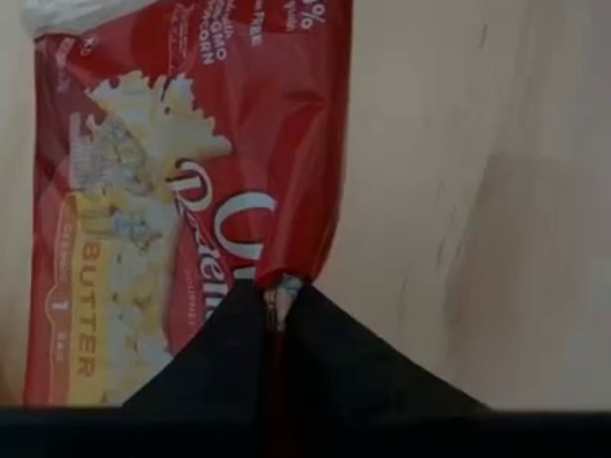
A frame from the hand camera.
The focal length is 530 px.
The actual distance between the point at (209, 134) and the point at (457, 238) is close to 134 millimetres.
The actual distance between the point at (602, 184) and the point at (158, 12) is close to 181 millimetres.
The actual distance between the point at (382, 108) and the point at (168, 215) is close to 133 millimetres.
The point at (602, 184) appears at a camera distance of 222 millimetres.
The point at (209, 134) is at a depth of 123 millimetres.
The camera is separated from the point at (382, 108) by 232 millimetres.
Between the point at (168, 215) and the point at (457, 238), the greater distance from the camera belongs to the point at (457, 238).
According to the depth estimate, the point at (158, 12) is 134 millimetres from the camera.
